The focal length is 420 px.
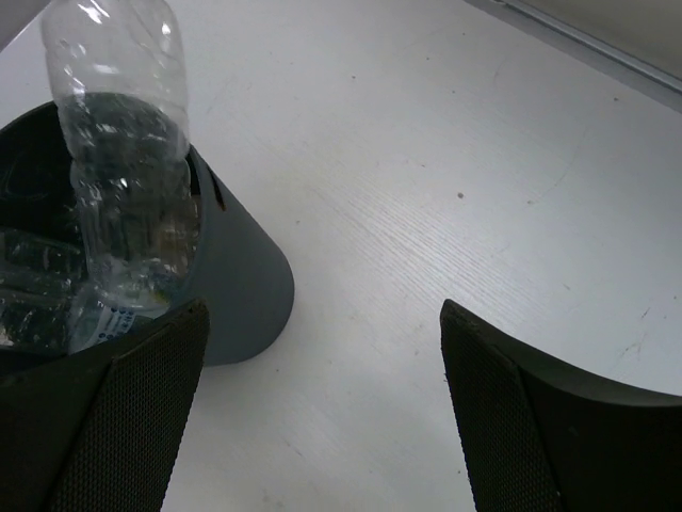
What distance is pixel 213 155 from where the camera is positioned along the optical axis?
0.54 meters

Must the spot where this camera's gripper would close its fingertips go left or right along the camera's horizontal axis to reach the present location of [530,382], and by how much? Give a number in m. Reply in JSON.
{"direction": "right", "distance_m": 0.042}

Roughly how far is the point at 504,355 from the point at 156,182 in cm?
20.5

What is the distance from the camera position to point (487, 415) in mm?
99

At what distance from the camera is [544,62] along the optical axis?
1.618 ft

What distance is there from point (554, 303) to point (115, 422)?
1.418 ft

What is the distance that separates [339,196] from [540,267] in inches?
9.28

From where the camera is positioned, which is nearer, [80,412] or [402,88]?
[80,412]

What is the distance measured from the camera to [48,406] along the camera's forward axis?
0.07 m

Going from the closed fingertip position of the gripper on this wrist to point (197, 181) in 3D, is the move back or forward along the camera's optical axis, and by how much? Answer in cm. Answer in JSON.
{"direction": "forward", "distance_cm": 10.7}

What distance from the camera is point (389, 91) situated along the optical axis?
0.52m

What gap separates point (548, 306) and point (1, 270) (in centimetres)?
45.6

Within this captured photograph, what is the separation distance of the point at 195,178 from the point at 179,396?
0.550ft

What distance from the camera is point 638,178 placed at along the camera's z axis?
0.44 m

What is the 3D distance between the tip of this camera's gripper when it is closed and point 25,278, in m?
0.22

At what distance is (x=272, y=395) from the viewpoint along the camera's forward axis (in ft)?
1.49

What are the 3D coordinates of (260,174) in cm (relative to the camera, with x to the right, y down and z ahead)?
(-10.1, -11.0, 52.1)

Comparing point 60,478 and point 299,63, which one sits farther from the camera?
point 299,63

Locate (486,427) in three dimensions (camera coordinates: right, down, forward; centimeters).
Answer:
(3.5, 4.0, 10.0)

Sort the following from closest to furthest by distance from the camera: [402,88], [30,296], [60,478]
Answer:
[60,478] < [30,296] < [402,88]

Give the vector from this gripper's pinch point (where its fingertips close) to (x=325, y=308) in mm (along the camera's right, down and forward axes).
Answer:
(-11, 35, 317)

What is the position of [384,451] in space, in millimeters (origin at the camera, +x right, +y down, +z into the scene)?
(43, 191, 420)

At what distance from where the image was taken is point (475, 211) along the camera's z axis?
1.524ft

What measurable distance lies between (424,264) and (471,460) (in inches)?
14.00

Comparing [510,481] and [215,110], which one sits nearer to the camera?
[510,481]

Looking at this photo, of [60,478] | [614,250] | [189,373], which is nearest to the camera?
[60,478]

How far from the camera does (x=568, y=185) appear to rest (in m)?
0.45
